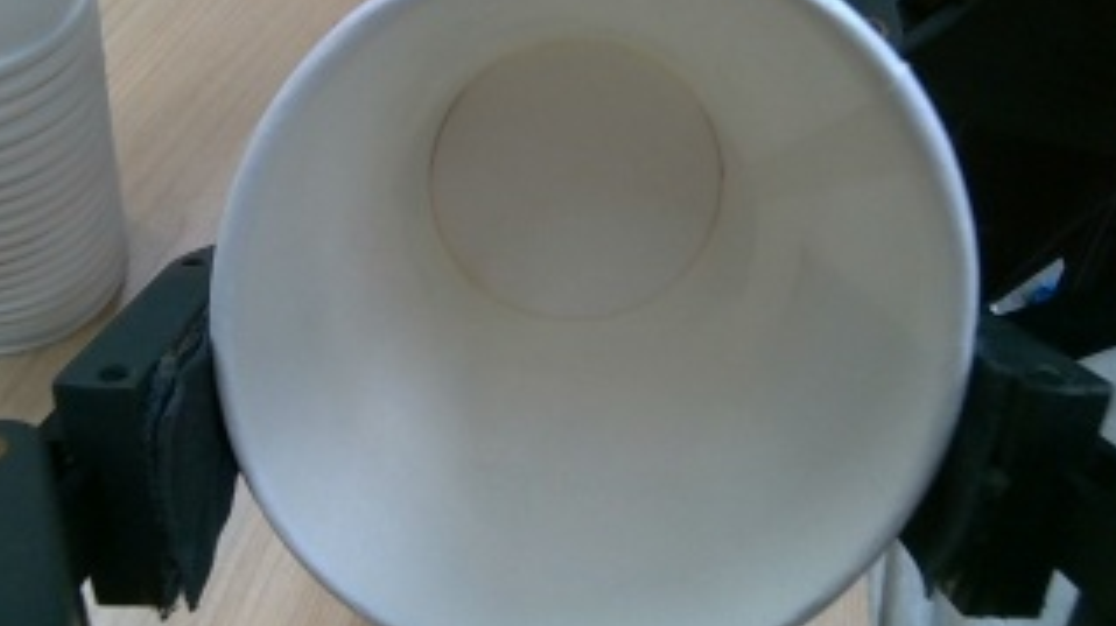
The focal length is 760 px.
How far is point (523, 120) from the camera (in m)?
0.13
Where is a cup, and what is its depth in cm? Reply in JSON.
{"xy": [589, 292], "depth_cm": 15.0}
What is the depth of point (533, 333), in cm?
14.7
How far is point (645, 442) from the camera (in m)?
0.11
